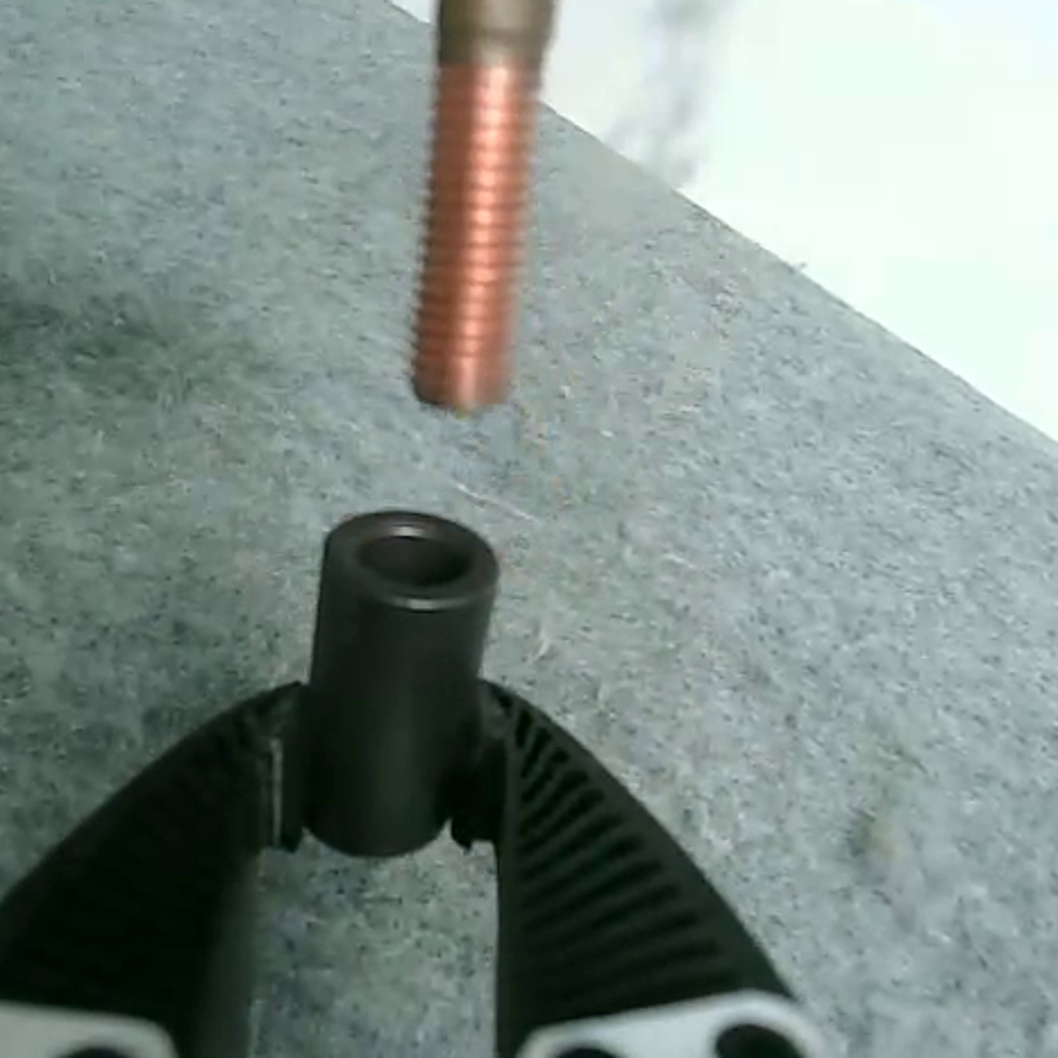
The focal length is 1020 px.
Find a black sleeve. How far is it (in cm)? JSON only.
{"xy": [400, 675], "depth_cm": 11.3}
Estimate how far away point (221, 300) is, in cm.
31.0
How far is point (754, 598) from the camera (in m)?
0.288
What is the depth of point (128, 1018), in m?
0.075
